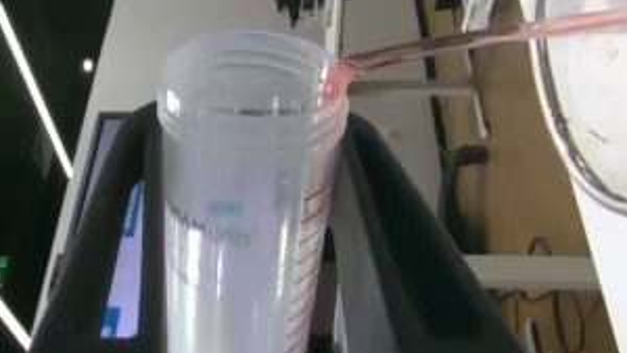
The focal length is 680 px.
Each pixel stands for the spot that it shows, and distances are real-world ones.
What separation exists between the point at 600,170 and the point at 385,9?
4404 mm

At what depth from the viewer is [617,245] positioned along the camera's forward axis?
0.34m

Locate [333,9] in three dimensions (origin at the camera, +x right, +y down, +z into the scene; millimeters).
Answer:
(65, -622, 2545)

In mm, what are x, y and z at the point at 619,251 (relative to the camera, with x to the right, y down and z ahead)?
(137, 34, 340)

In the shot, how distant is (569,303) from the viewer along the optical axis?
228.0 centimetres

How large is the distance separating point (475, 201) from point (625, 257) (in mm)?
3066

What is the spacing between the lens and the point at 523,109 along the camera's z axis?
106.59 inches

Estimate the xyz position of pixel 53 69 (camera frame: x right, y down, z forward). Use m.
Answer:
(-2.310, -0.949, 5.698)

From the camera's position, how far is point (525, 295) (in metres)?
2.70

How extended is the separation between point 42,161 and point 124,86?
217.8 centimetres

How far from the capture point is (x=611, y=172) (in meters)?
0.34

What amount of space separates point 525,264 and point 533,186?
97.6 cm

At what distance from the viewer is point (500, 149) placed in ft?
9.75

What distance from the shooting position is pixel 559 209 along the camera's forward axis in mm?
2365

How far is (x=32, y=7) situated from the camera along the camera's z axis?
5356 millimetres

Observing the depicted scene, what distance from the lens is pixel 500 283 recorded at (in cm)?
165.0
